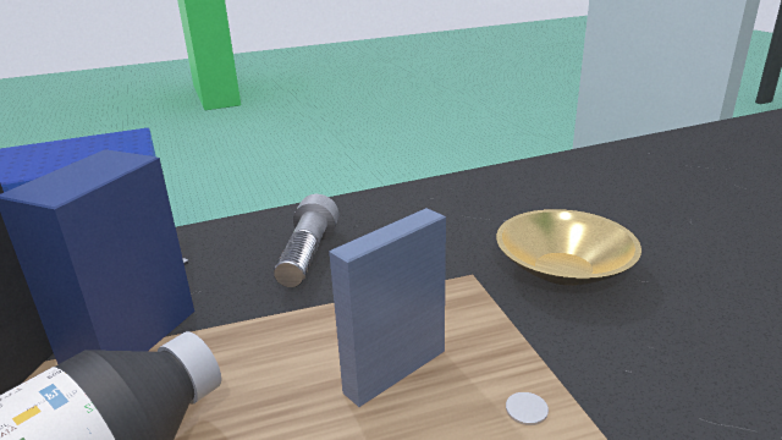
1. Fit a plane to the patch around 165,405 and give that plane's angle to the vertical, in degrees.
18
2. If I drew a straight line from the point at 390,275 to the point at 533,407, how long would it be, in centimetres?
9.3
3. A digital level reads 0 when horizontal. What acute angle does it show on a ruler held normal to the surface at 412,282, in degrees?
0
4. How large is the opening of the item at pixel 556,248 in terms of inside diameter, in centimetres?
8.2
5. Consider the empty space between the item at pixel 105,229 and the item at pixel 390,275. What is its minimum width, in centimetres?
11.7
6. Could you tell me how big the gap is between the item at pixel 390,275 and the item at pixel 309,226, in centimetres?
8.6
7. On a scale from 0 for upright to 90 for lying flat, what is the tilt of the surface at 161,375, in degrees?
41
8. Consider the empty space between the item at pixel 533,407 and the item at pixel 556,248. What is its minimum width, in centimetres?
8.1
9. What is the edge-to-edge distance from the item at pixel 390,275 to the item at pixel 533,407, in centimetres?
4.6
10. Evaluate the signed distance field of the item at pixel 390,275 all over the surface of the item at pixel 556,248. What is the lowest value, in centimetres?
7.2
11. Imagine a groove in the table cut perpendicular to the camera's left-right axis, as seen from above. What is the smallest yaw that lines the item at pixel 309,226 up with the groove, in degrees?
7
